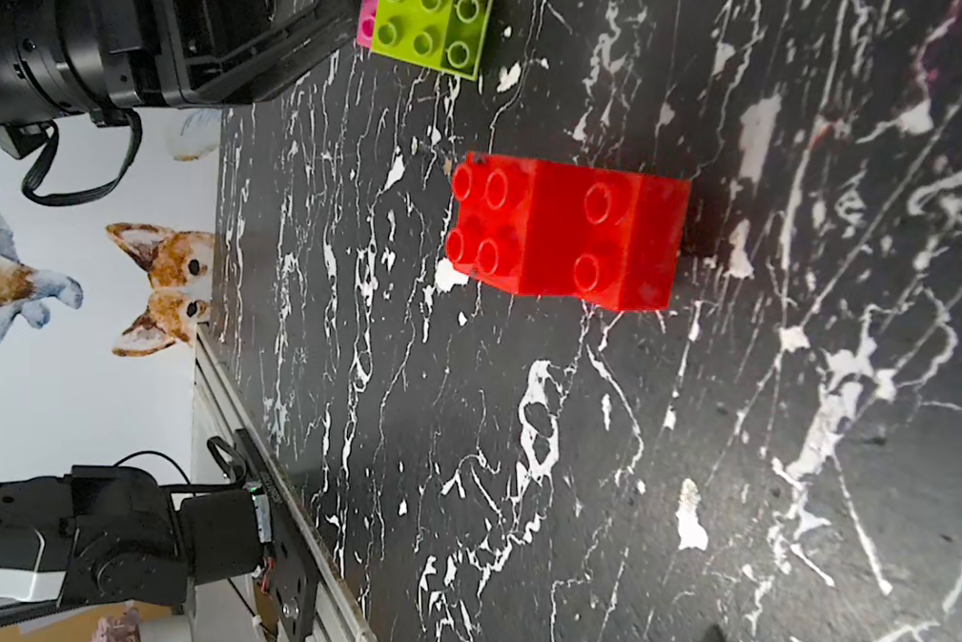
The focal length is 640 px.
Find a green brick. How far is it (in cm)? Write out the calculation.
Pixel: (434, 12)
Endpoints: (377, 9), (484, 36)
Span in the image = sqrt((484 - 377)^2 + (36 - 9)^2) = 110 px
True span: about 4.4 cm
Depth = focal length * true span / span in the image = 640 * 4.4 / 110 = 25.6 cm
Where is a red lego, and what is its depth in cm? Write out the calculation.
Pixel: (561, 231)
Endpoints: (457, 219), (678, 249)
Span in the image = sqrt((678 - 457)^2 + (249 - 219)^2) = 223 px
True span: about 5.9 cm
Depth = focal length * true span / span in the image = 640 * 5.9 / 223 = 16.9 cm
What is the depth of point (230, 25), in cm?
26.9
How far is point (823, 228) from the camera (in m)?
0.15
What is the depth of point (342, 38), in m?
0.29
